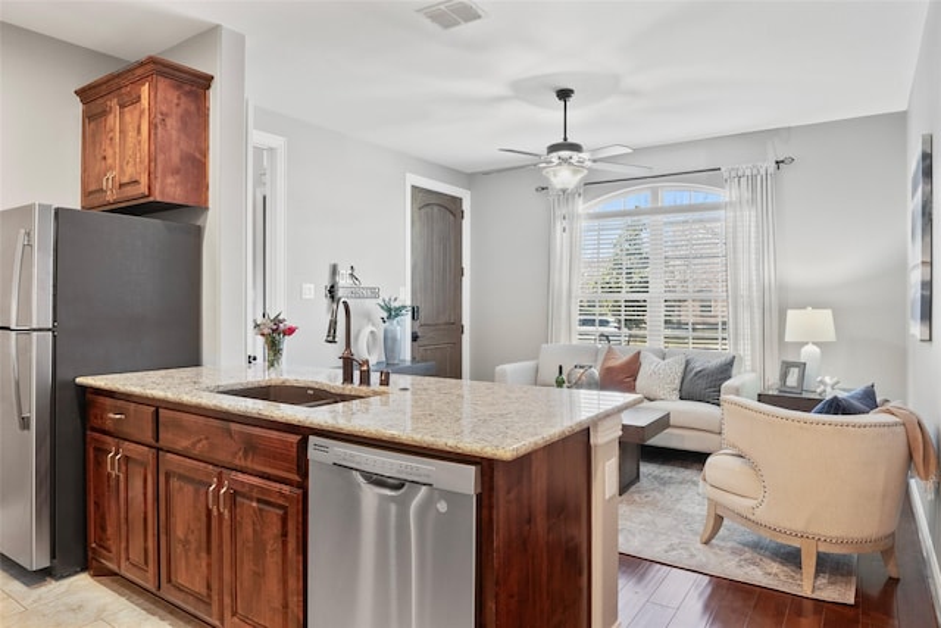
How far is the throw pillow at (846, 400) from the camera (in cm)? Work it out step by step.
Edge pixels: (811, 412), (876, 393)
Physical span ≈ 30.4 cm
Apparent span = √((876 − 811)² + (412 − 393)²) = 68 px
Focal length ≈ 600 px
Depth = focal length × physical span / apparent span = 600 × 30.4 / 68 = 268.2 cm
